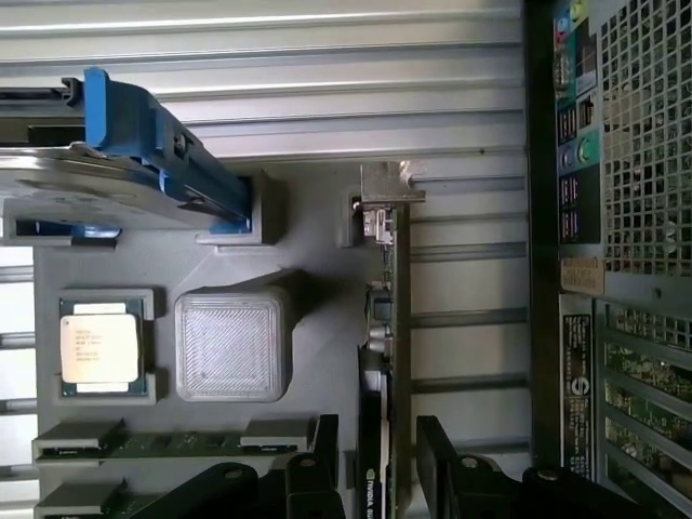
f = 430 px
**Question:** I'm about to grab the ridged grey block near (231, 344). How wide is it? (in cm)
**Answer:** ~2.9 cm

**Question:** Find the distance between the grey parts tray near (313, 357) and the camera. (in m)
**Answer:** ~0.246 m

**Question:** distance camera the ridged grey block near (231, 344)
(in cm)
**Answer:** ~10.5 cm

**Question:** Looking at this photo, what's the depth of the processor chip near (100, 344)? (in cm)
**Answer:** ~22.7 cm

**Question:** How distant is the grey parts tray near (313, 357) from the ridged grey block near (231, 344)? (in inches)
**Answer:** ~5.7 in

